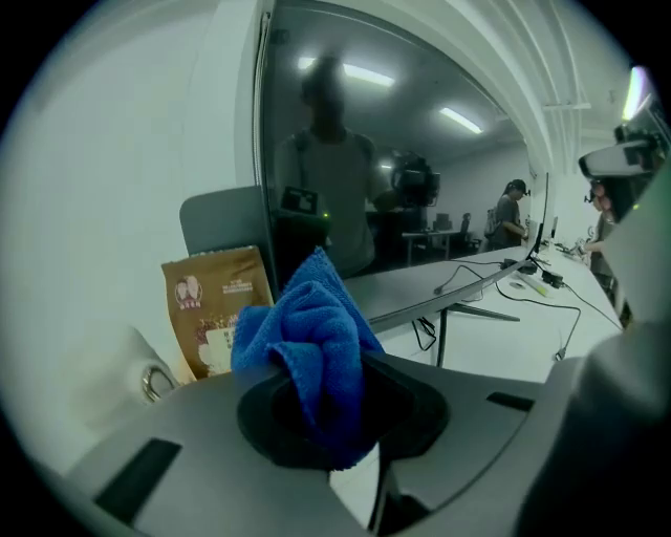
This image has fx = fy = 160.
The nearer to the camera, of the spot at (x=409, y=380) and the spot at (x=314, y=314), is the spot at (x=409, y=380).
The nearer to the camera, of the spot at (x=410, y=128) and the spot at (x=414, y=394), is the spot at (x=414, y=394).
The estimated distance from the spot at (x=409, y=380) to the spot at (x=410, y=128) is 78.8 centimeters.
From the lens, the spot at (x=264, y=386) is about 5.9 centimeters away.
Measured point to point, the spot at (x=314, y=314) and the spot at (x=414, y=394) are 7.0 centimeters apart.
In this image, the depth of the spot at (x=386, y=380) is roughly 6.8 centimeters.
